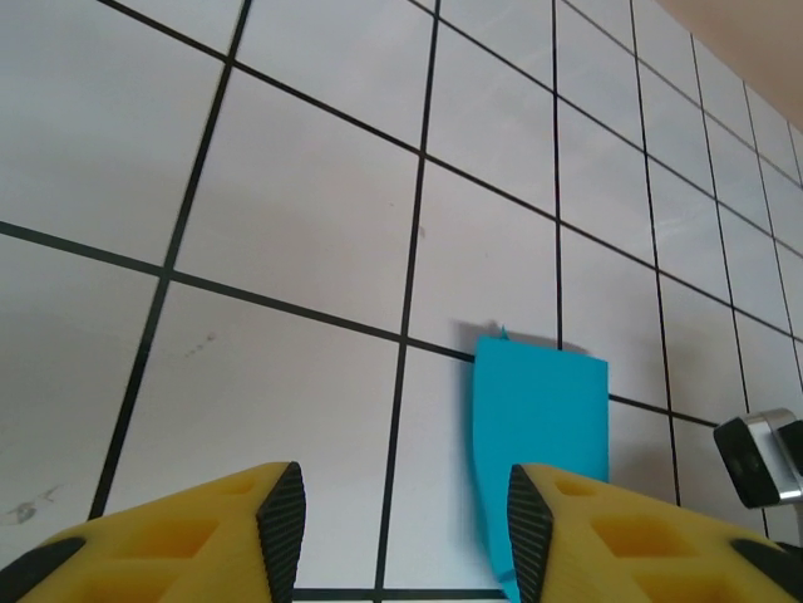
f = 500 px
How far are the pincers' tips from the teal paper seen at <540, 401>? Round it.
7 in

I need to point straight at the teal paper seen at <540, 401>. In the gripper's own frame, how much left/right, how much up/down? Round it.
3 in to the right, 3 in down

